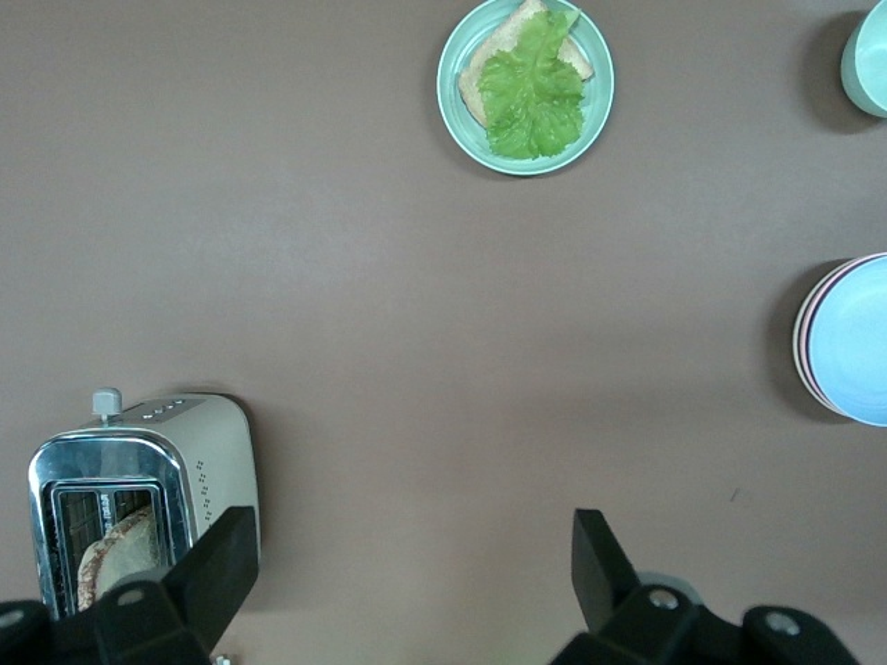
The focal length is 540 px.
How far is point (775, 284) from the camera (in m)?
0.645
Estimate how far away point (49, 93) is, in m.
0.623
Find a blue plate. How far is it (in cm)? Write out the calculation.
Location: (859, 340)
Endpoints: (847, 273), (847, 414)
Apparent span = 414 − 273 = 141 px
Physical span ≈ 16.4 cm
Distance = focal length × physical span / apparent span = 540 × 16.4 / 141 = 62.8 cm
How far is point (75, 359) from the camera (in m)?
0.655
